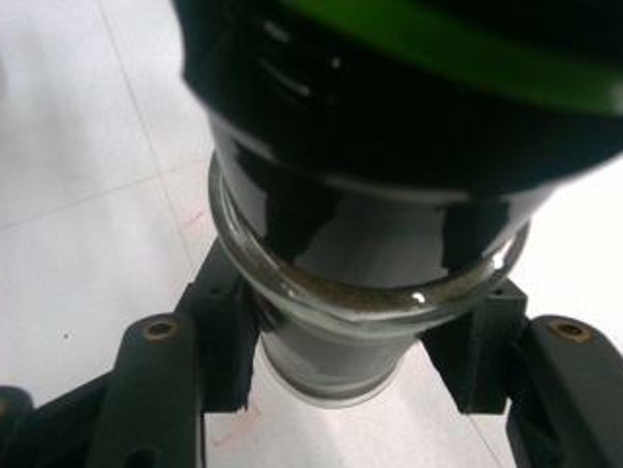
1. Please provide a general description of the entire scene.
Two dark gripper fingers hold a clear glass container with a thick rim, seen from above. A large black object with a green band fills the upper part of the view, in front of the container. The background is a pale surface with thin lines and a few faint red marks.
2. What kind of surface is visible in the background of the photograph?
The background is a pale, whitish surface marked by thin lines.
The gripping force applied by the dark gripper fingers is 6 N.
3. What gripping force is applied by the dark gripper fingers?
The gripping force applied by the dark gripper fingers is 6 N.
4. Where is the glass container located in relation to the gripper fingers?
The glass container is between the two gripper fingers.
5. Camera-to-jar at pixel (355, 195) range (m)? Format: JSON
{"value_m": 0.046}
